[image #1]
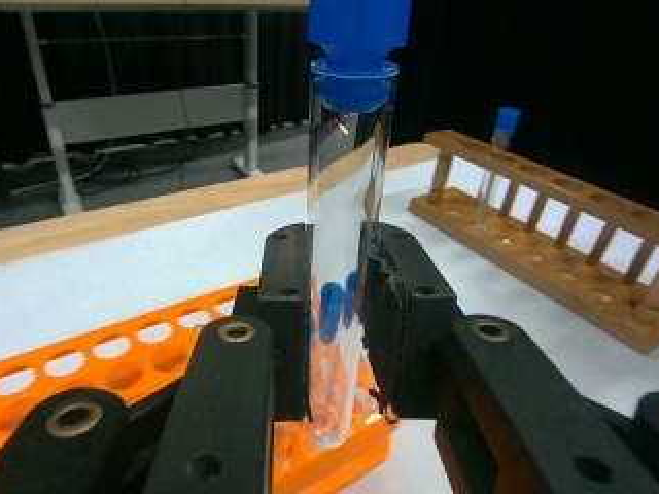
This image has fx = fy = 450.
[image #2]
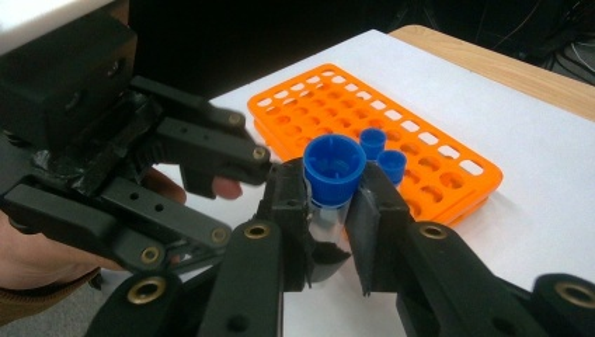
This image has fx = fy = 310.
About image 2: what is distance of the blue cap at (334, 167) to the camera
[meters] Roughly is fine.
0.08 metres
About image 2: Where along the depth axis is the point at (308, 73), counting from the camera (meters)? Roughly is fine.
0.38 metres
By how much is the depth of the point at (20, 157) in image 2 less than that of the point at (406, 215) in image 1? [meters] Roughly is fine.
0.37 metres
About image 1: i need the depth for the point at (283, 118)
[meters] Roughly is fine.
2.50 metres
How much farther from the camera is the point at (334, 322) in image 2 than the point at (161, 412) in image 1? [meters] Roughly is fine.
0.16 metres
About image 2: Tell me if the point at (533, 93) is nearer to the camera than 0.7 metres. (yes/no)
yes
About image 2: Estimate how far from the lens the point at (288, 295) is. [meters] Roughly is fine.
0.24 metres
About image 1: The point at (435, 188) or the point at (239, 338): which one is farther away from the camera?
the point at (435, 188)
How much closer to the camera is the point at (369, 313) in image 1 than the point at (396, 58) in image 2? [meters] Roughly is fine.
0.37 metres
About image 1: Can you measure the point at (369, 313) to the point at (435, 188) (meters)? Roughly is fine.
0.39 metres
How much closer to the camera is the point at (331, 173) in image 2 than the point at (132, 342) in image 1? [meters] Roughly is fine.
0.14 metres
